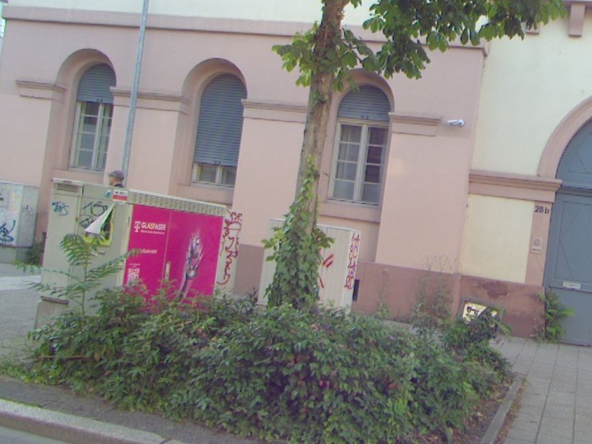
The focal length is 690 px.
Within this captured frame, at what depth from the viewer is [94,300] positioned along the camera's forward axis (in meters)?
6.69

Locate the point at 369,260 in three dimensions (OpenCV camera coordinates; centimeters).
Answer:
(125, 62, 1158)

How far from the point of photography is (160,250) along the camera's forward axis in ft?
23.3

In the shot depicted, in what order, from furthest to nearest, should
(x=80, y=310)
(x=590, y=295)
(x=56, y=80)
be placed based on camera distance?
(x=56, y=80), (x=590, y=295), (x=80, y=310)

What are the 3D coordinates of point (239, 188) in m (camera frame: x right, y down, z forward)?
(-0.93, -0.56, 12.36)

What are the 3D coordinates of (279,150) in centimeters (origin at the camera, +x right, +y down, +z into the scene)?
(-24, -117, 1208)

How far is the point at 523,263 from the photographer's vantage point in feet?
35.2

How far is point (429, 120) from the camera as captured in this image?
1096 cm

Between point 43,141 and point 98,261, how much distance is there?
26.6 ft

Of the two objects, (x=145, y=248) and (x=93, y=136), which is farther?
(x=93, y=136)

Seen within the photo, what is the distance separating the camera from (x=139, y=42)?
1326cm

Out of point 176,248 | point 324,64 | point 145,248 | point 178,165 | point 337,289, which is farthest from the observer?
point 178,165

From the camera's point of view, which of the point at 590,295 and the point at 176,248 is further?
the point at 590,295

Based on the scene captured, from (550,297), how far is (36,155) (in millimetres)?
9724

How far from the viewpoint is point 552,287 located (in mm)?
10692

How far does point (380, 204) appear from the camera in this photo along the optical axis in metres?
11.6

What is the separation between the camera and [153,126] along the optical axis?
1312cm

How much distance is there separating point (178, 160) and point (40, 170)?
9.17 ft

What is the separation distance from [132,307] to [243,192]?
6.55m

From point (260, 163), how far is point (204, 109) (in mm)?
1831

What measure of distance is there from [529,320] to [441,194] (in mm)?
2419

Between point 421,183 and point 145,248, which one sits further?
point 421,183

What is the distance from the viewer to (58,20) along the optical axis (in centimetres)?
1399
